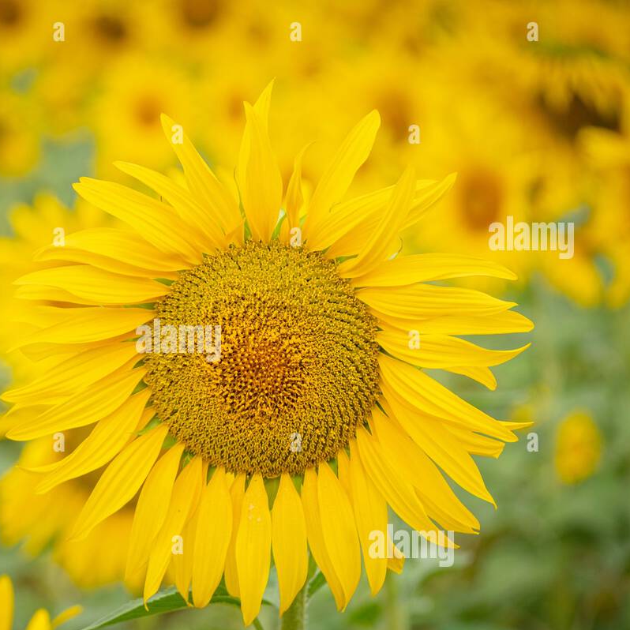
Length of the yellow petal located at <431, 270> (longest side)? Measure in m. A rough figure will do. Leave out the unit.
0.06
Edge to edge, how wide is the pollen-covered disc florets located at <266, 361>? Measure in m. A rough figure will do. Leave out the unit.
0.09
